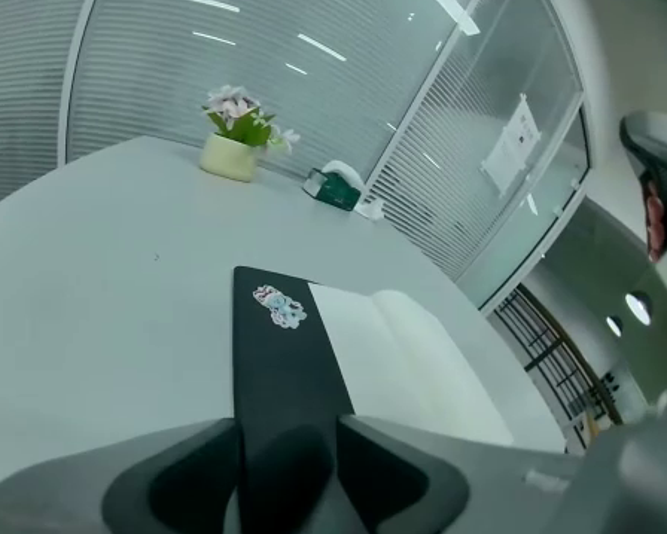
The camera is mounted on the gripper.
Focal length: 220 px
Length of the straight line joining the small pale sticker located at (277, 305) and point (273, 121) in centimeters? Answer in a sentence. Between the small pale sticker located at (277, 305) and point (273, 121), the distance is 69.5 cm.
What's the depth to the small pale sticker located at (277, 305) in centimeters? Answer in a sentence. In camera coordinates, the small pale sticker located at (277, 305) has a depth of 16.9 cm.
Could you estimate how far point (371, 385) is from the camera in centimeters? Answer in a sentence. The estimated depth of point (371, 385) from the camera is 15.2 cm.
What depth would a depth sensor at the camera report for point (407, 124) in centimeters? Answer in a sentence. As far as I can tell, point (407, 124) is 78.7 cm from the camera.
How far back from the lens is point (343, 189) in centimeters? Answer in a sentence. Point (343, 189) is at a depth of 65.6 cm.
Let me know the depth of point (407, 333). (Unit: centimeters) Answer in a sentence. Relative to the camera, point (407, 333) sits at a depth of 22.7 cm.
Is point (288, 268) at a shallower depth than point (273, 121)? yes
